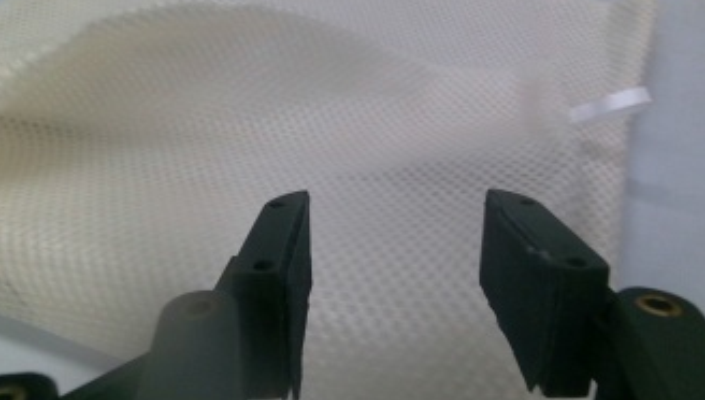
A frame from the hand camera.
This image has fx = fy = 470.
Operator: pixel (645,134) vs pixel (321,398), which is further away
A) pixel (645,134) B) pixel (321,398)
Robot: A)
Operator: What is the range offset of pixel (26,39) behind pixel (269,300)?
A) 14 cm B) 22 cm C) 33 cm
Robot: B)
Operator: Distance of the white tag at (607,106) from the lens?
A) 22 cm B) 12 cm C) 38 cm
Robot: A)
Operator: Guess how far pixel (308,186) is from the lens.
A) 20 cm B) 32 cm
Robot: A)
